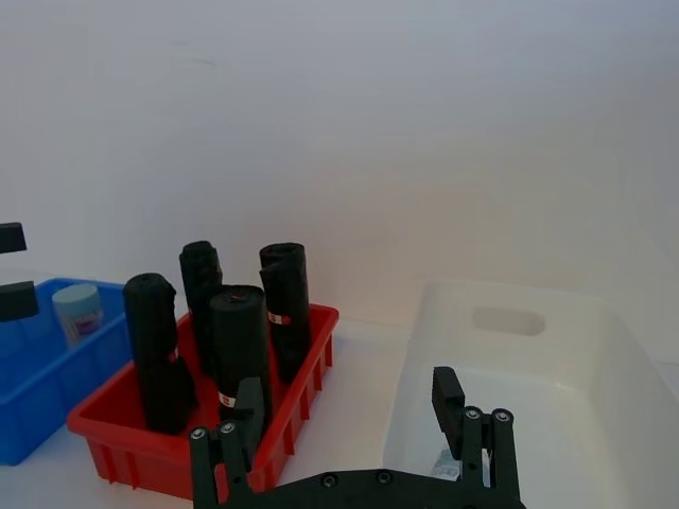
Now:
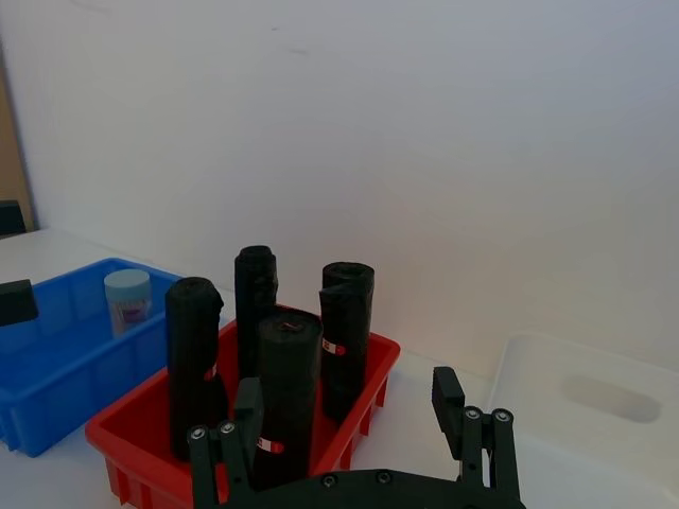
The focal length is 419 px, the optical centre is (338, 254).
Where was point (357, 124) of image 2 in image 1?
[272, 123]
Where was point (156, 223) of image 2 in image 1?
[93, 240]
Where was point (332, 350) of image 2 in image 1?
[278, 321]
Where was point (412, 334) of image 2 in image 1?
[350, 303]
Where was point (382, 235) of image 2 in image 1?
[310, 219]
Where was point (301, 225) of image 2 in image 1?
[236, 220]
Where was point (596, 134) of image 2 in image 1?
[469, 109]
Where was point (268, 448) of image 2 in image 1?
[234, 404]
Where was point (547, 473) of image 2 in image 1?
[470, 391]
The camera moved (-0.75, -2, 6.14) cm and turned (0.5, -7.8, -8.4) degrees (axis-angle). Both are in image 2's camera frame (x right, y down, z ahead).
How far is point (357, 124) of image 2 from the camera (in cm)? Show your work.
Same point in image 1: (272, 123)
Lens distortion: small
Corrected for the turn = (272, 123) rotated by (-0.5, 7.8, 8.4) degrees = (349, 124)
Shift in x = 349 - 357 = -8 px, too small to triangulate
Depth by eye ≈ 48.6 cm
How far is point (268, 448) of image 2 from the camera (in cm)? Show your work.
Same point in image 1: (234, 404)
Lens distortion: small
Corrected for the turn = (234, 404) rotated by (-0.5, 7.8, 8.4) degrees = (272, 392)
Shift in y = 392 - 448 = -56 px
Pixels from centre = 392 - 254 = 138 px
Depth = (focal length × move down - pixels from centre × move ahead) / shift = (419 × (-2) - 138 × 6.14) / (-56) = (-838 - 847.32) / (-56) = -1685.32 / (-56) = 30.1 cm
